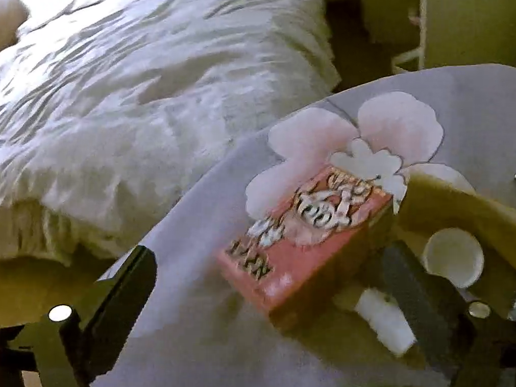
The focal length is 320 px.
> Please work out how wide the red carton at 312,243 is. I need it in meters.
About 0.052 m
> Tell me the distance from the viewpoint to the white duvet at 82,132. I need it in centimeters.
About 43.0 cm
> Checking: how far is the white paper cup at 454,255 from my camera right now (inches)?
About 5.6 in
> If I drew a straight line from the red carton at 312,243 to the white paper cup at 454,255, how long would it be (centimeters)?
About 8.0 cm
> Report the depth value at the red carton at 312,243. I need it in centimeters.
About 14.3 cm
